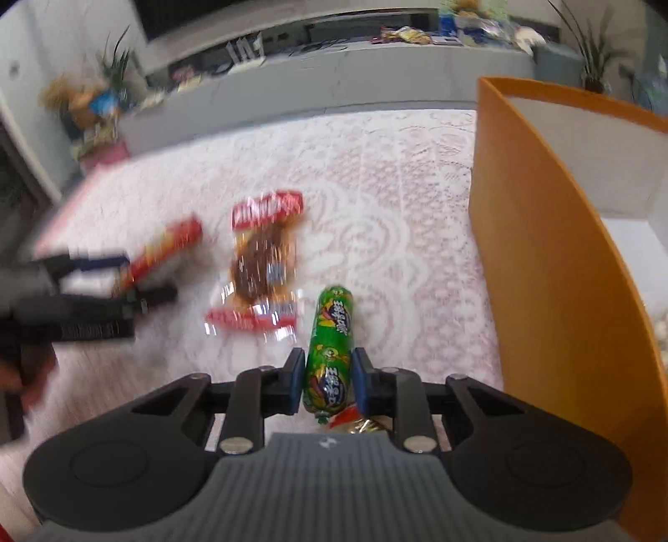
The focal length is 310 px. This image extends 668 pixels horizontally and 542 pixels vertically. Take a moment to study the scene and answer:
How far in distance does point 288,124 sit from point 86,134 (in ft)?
6.657

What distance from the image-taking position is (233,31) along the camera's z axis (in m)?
1.255

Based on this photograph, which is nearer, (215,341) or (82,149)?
(215,341)

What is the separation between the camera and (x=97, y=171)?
53.7 cm

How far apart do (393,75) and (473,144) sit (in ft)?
4.045

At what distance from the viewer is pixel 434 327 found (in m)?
0.181

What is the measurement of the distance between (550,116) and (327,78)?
55.65 inches

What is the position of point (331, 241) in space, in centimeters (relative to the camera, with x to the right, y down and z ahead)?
(0.2, -3.1, 24.1)

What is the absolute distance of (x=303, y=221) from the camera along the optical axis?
26.3 centimetres

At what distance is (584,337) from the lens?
70 mm

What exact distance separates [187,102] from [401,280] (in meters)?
1.754

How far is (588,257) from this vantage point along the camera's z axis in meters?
0.068

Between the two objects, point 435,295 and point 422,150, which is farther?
point 422,150

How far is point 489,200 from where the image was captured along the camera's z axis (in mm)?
166

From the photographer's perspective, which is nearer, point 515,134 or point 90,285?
point 515,134

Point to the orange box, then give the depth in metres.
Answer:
(555, 267), 0.091 metres

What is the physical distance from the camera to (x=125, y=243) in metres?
0.314

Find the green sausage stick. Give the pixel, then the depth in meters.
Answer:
(332, 346), 0.138 meters

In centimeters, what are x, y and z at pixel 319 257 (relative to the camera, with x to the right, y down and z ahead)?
(-0.7, -1.7, 23.4)
